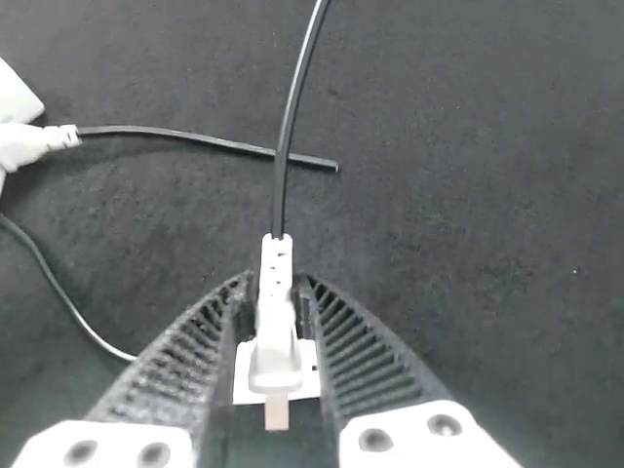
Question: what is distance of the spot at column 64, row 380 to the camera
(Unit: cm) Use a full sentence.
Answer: The spot at column 64, row 380 has a depth from the camera of 16.6cm.

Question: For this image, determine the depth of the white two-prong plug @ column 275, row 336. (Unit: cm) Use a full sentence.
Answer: From the look of it, the white two-prong plug @ column 275, row 336 is 12.0cm from the camera.

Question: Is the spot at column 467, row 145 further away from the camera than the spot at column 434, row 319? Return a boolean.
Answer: true

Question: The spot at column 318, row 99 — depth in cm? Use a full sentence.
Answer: Along the camera's viewing axis, the spot at column 318, row 99 is 23.8cm out.

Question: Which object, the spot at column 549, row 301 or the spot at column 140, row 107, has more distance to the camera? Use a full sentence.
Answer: In terms of distance to the camera, between the spot at column 549, row 301 and the spot at column 140, row 107 the larger belongs to the spot at column 140, row 107.

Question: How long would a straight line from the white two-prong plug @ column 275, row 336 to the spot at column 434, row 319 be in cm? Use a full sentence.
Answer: Between the white two-prong plug @ column 275, row 336 and the spot at column 434, row 319, the distance is 7.7cm.

